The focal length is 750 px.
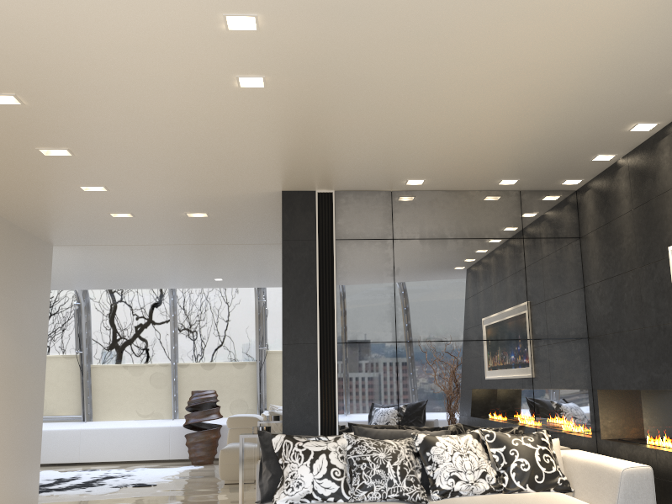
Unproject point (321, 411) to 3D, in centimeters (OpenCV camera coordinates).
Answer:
(-12, 130, 613)

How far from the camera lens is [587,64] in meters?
3.93

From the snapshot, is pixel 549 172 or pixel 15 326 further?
pixel 15 326

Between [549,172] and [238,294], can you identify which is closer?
[549,172]

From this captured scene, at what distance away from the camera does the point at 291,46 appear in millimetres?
3707

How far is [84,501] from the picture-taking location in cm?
884

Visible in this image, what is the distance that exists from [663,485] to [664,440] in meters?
0.38

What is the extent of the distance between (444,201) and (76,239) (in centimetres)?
426

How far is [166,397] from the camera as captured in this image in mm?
13862

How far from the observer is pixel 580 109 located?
15.1ft

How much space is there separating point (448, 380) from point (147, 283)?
6.87m

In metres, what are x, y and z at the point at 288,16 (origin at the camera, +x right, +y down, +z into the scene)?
(-0.21, -1.08, 3.40)

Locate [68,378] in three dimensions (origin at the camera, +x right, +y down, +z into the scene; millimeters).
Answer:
(-4824, 2275, 13735)

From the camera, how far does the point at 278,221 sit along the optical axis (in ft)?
25.0

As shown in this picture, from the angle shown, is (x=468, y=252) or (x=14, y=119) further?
(x=468, y=252)

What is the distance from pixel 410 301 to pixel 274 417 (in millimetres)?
3085

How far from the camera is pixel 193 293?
13.7 m

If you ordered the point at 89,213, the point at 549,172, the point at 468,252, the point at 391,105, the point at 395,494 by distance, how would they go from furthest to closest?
the point at 89,213 > the point at 468,252 > the point at 549,172 > the point at 395,494 > the point at 391,105

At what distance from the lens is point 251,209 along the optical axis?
7.11 m

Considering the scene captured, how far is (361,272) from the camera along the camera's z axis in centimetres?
633

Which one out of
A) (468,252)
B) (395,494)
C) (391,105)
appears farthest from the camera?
(468,252)

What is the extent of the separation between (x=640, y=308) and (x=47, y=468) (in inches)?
430

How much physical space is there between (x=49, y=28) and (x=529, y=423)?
15.3 feet
